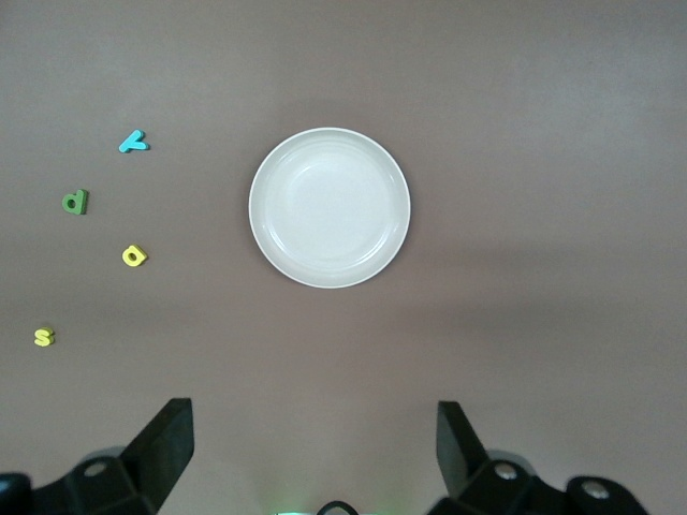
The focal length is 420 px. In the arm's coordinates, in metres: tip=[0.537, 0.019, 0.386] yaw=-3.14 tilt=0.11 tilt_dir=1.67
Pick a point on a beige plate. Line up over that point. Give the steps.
Beige plate: pixel (330, 207)
Where the gripper would land: (331, 239)
Gap right in the image ≈ -0.001 m
Gap up in the image ≈ 0.041 m
Image right, in the arm's axes = (cos(yaw), sin(yaw)) = (cos(-3.14), sin(-3.14)) = (-1.000, -0.002)
Image up, in the arm's axes = (-sin(yaw), cos(yaw)) = (0.002, -1.000)
Move = gap right × image right + gap up × image up = -0.001 × (-1.000, -0.002) + 0.041 × (0.002, -1.000) = (0.001, -0.041) m
Target = tip + move = (0.537, 0.019) + (0.001, -0.041) = (0.538, -0.022) m
Length of the move = √(0.001² + (-0.041)²) = 0.041 m
Lined up before the move (within 0.02 m)? 0.041 ≥ 0.02, so no
